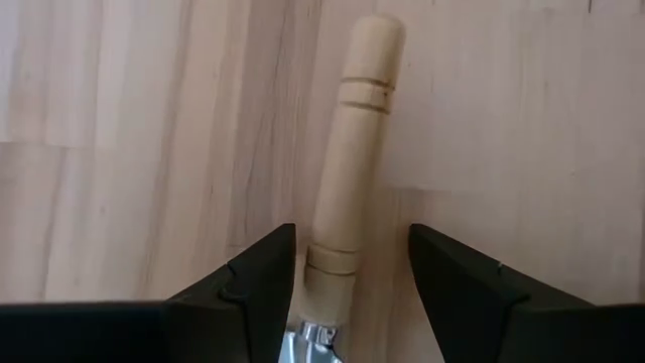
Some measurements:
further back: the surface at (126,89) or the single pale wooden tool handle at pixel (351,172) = the surface at (126,89)
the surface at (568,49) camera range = 11.2 cm
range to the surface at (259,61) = 11.9 cm
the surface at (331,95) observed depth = 11.6 cm
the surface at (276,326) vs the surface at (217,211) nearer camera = the surface at (276,326)
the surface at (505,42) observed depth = 11.3 cm
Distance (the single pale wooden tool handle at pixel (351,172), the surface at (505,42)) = 7.4 cm
